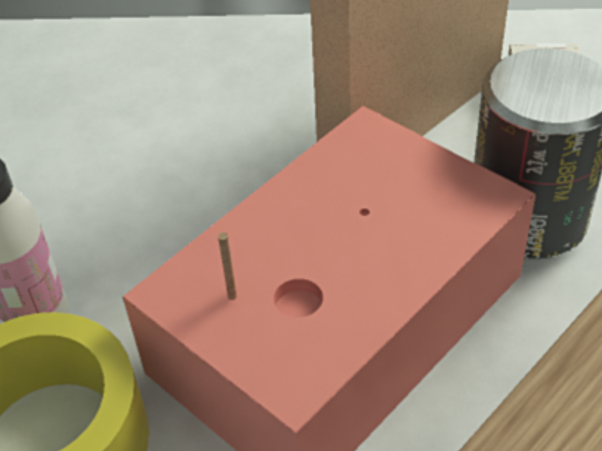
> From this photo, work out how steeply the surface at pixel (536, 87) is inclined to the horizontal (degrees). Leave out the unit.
0
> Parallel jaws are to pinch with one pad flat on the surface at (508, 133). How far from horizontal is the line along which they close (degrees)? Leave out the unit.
0
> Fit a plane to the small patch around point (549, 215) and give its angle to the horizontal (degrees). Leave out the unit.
90
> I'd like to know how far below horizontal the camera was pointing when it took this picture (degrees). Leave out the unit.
47
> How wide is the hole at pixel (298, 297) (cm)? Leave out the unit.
2.5
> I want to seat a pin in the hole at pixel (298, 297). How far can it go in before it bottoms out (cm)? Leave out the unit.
1.0
